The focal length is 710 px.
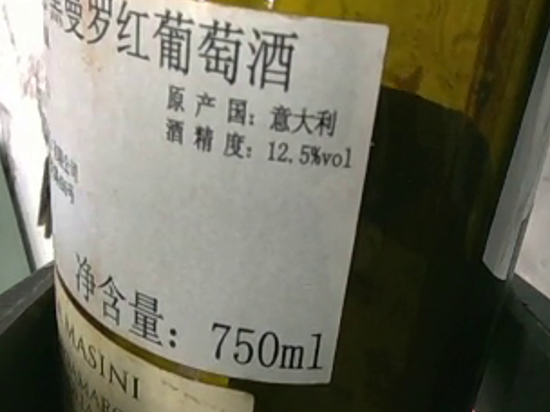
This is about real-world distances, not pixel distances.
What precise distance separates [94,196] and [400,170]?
0.04 meters

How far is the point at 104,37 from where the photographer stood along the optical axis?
0.07 metres

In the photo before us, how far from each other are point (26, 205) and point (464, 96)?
448 millimetres

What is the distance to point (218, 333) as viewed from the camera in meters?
0.09

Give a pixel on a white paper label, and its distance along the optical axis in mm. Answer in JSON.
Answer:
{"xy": [232, 194], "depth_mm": 77}

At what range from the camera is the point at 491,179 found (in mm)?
82

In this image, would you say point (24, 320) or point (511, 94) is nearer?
point (511, 94)

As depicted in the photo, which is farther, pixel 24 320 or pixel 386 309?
pixel 24 320

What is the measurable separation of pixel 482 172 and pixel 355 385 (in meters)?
0.03

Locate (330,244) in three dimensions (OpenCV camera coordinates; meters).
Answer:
(0.006, 0.004, 0.079)

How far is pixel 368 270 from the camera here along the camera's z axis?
8.1 centimetres

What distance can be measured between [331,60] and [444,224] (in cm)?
2.5

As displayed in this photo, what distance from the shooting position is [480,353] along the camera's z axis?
0.346ft

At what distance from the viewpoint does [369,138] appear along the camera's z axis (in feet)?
0.24

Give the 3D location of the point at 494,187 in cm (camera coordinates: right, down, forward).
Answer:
(2.6, -0.2, 8.3)

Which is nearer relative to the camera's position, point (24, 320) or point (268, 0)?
point (268, 0)

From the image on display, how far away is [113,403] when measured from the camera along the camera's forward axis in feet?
0.31

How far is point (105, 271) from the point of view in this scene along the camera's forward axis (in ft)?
0.29
